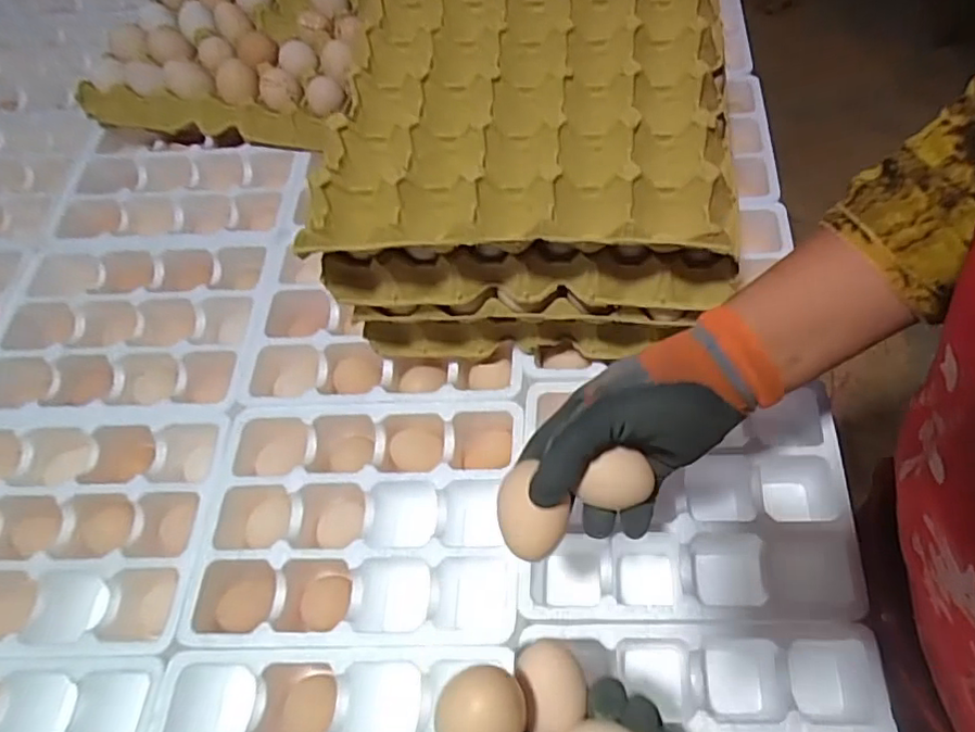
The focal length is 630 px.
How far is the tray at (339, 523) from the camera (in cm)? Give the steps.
Endpoints: (173, 569), (577, 553)
Real size ~ 32.0 cm
Apparent size = sqrt((577 - 173)**2 + (569 - 553)**2) = 404 px
Depth = focal length * real size / apparent size = 630 * 32.0 / 404 = 49.9 cm
